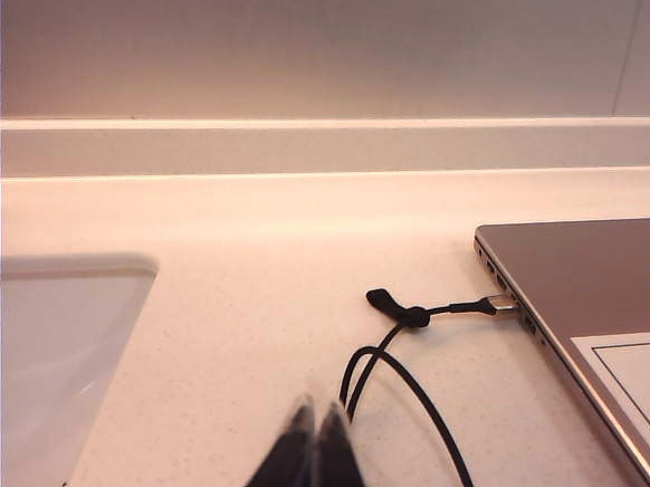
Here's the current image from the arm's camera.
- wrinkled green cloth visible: False.
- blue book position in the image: No blue book in view.
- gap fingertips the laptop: 261 mm.
